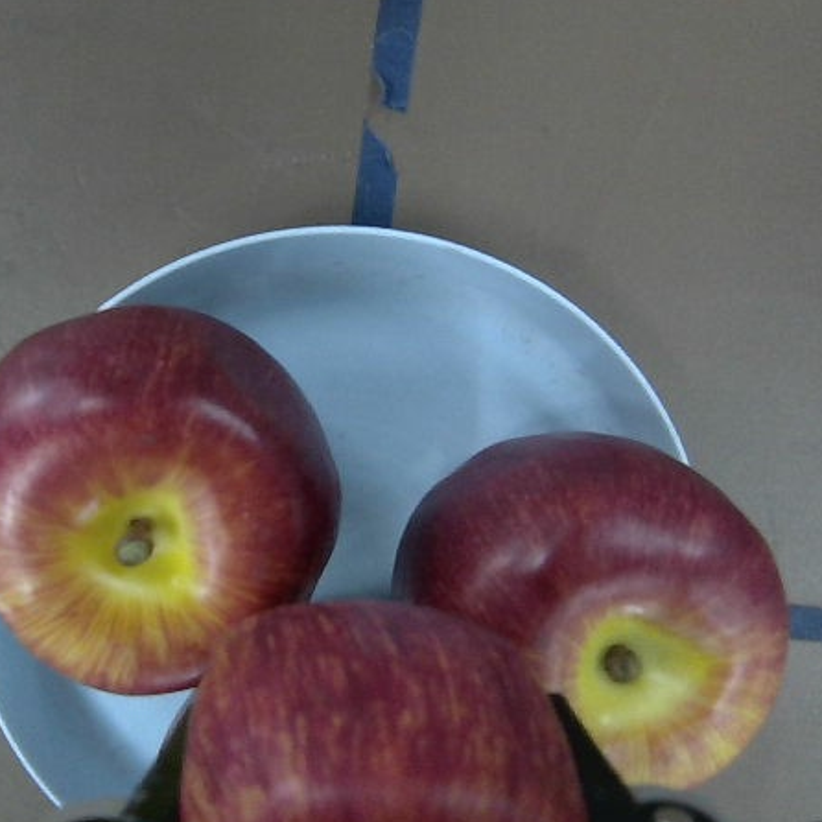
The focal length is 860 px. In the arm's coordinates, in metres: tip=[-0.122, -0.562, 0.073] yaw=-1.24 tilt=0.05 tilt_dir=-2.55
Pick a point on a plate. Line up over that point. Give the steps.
Plate: at (452, 358)
Going straight down, the gripper lands at: (350, 608)
Gap right in the image: about 0.025 m
Gap up in the image: about 0.067 m
Image right, in the arm's axes = (cos(yaw), sin(yaw)) = (cos(-1.24), sin(-1.24)) = (0.325, -0.946)
Image up, in the arm's axes = (-sin(yaw), cos(yaw)) = (0.946, 0.325)
Move = gap right * image right + gap up * image up = 0.025 * (0.325, -0.946) + 0.067 * (0.946, 0.325) = (0.072, -0.002) m
Goal = tip + move = (-0.122, -0.562) + (0.072, -0.002) = (-0.050, -0.564) m
Length of the move = sqrt(0.072^2 + (-0.002)^2) = 0.072 m
Lined up before moving (within 0.02 m)? 0.072 >= 0.02, so no
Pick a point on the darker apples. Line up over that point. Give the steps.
Darker apples: at (142, 494)
Going straight down, the gripper lands at: (350, 608)
Gap right in the image: about -0.041 m
Gap up in the image: about 0.048 m
Image right, in the arm's axes = (cos(yaw), sin(yaw)) = (cos(-1.24), sin(-1.24)) = (0.325, -0.946)
Image up, in the arm's axes = (-sin(yaw), cos(yaw)) = (0.946, 0.325)
Move = gap right * image right + gap up * image up = -0.041 * (0.325, -0.946) + 0.048 * (0.946, 0.325) = (0.032, 0.054) m
Goal = tip + move = (-0.122, -0.562) + (0.032, 0.054) = (-0.090, -0.508) m
Length of the move = sqrt(0.032^2 + 0.054^2) = 0.063 m
Lined up before moving (within 0.02 m)? 0.063 >= 0.02, so no
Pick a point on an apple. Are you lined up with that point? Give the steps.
Apple: at (378, 745)
Going straight down, the gripper lands at: (350, 608)
Gap right in the image: about -0.003 m
Gap up in the image: about 0.024 m (measured parallel to the ground, though from here the point appears below the landing spot)
Image right, in the arm's axes = (cos(yaw), sin(yaw)) = (cos(-1.24), sin(-1.24)) = (0.325, -0.946)
Image up, in the arm's axes = (-sin(yaw), cos(yaw)) = (0.946, 0.325)
Move = gap right * image right + gap up * image up = -0.003 * (0.325, -0.946) + 0.024 * (0.946, 0.325) = (0.022, 0.011) m
Goal = tip + move = (-0.122, -0.562) + (0.022, 0.011) = (-0.100, -0.551) m
Length of the move = sqrt(0.022^2 + 0.011^2) = 0.025 m
Lined up (within 0.02 m)? 0.025 >= 0.02, so no
